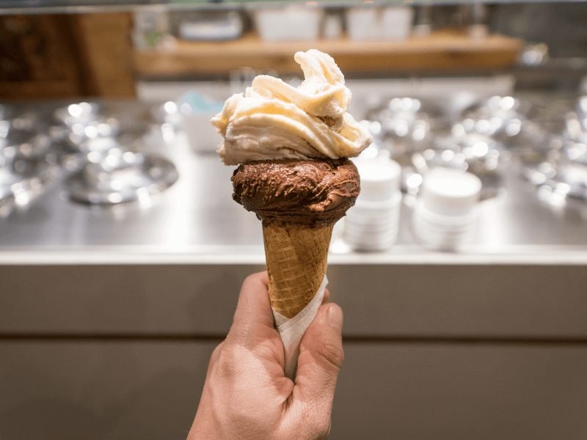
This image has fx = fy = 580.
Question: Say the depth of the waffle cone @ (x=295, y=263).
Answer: The camera is 33.7cm from the waffle cone @ (x=295, y=263).

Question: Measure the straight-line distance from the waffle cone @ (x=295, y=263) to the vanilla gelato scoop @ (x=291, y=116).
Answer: About 8.5cm apart.

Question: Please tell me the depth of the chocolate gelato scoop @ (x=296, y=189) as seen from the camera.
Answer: Roughly 30.5cm.

